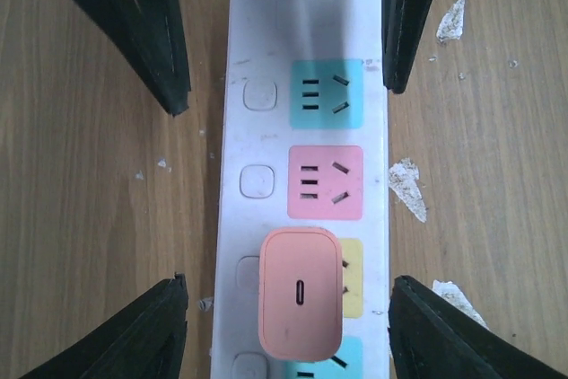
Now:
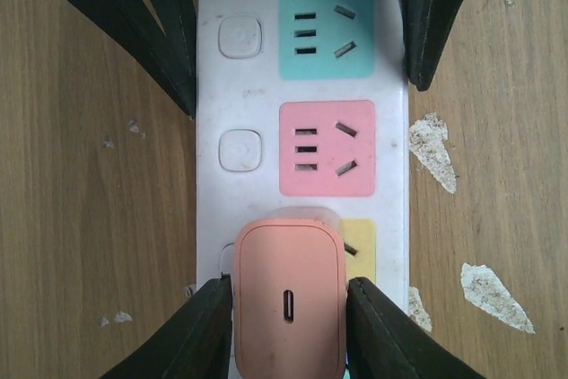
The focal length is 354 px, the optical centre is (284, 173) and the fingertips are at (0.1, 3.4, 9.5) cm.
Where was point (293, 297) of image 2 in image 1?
[304, 286]
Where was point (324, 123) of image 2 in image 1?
[323, 162]
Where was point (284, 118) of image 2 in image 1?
[293, 157]
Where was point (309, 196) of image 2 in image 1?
[310, 219]
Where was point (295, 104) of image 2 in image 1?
[301, 147]
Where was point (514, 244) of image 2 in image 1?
[473, 264]
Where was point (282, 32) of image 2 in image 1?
[292, 93]
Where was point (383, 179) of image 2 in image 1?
[368, 207]
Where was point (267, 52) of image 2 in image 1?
[281, 107]
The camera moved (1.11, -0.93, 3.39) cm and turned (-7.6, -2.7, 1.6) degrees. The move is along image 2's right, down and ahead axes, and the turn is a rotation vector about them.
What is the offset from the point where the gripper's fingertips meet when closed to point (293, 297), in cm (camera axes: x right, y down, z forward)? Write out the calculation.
Same point in image 1: (304, 286)
Lens distortion: small
With the camera's turn undone = (304, 286) rotated by (7.6, 2.7, -1.6) degrees = (322, 236)
Parallax in y = 236 - 297 = -61 px
Pixels from centre = 236 - 173 = 63 px
Depth = (focal length * move down - pixels from centre * move ahead) / parallax = (354 * (-0.93) - 63 * 3.39) / (-61) = (-329.22 - 213.57) / (-61) = -542.79 / (-61) = 8.9 cm
Right of the camera = (x - centre x) * depth / focal length = (293 - 284) * 8.9 / 354 = 0.2 cm
Down from the camera = (y - centre y) * depth / focal length = (297 - 173) * 8.9 / 354 = 3.1 cm
From the fingertips = (right, down, depth) - fingertips = (0.2, 3.1, 8.9) - (0.1, 3.4, 9.5) = (0.1, -0.3, -0.6) cm
Would the fingertips close on that exact spot? yes
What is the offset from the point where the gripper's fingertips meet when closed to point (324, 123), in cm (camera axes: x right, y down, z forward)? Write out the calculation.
Same point in image 1: (323, 162)
Lens distortion: small
With the camera's turn undone = (323, 162) rotated by (7.6, 2.7, -1.6) degrees = (340, 113)
Parallax in x = 340 - 324 = 16 px
Pixels from centre = 340 - 284 = 56 px
Depth = (focal length * move right - pixels from centre * move ahead) / parallax = (354 * 1.11 - 56 * 3.39) / 16 = (392.94 - 189.84) / 16 = 203.1 / 16 = 12.7 cm
Right of the camera = (x - centre x) * depth / focal length = (324 - 284) * 12.7 / 354 = 1.4 cm
Down from the camera = (y - centre y) * depth / focal length = (123 - 173) * 12.7 / 354 = -1.8 cm
From the fingertips = (right, down, depth) - fingertips = (1.4, -1.8, 12.7) - (0.1, 3.4, 9.5) = (1.3, -5.2, 3.2) cm
Would the fingertips close on that exact spot? no
